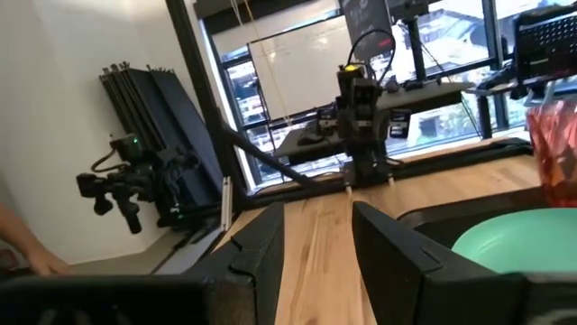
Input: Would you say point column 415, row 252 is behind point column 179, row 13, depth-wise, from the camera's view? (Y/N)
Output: N
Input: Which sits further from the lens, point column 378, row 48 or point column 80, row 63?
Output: point column 80, row 63
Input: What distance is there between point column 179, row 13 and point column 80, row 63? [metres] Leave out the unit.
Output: 2.63
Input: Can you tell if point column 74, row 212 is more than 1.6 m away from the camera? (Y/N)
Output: Y
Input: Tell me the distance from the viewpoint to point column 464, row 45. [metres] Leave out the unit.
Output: 3.12
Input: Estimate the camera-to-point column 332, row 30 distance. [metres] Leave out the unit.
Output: 3.09
